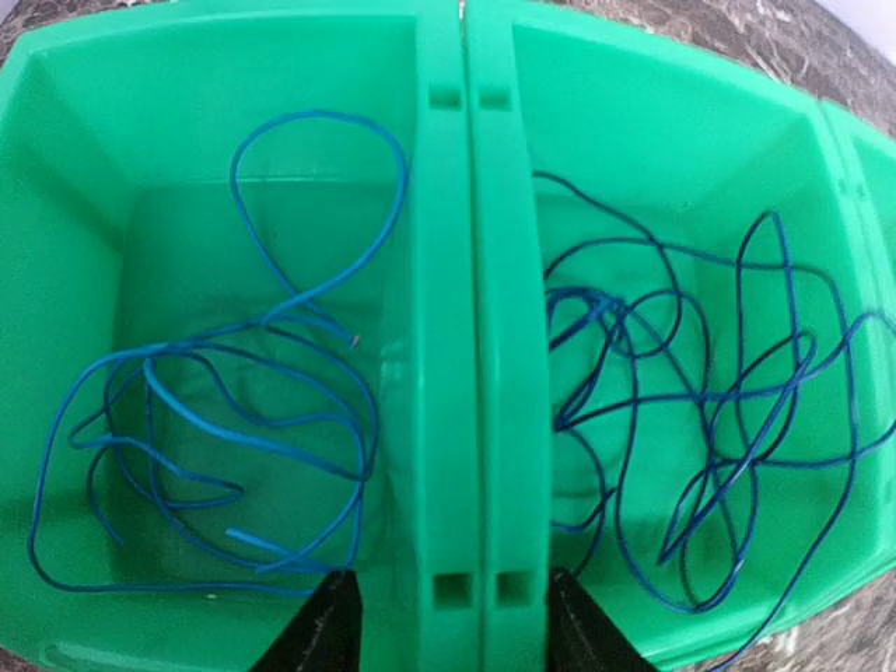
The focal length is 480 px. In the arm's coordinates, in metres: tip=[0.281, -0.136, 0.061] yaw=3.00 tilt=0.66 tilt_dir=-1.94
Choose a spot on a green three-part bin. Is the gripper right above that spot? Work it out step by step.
Green three-part bin: at (129, 105)
Spot straight below the gripper: (447, 592)
Gap right in the picture ≈ -0.095 m
Gap up in the picture ≈ 0.129 m
Picture right, in the arm's axes = (cos(yaw), sin(yaw)) = (cos(3.00), sin(3.00)) = (-0.990, 0.141)
Picture up, in the arm's axes = (-sin(yaw), cos(yaw)) = (-0.141, -0.990)
Move = gap right × picture right + gap up × picture up = -0.095 × (-0.990, 0.141) + 0.129 × (-0.141, -0.990) = (0.076, -0.141) m
Goal = tip + move = (0.281, -0.136) + (0.076, -0.141) = (0.357, -0.277) m
Length of the move = √(0.076² + (-0.141)²) = 0.160 m
Lined up (within 0.02 m)? 0.160 ≥ 0.02, so no
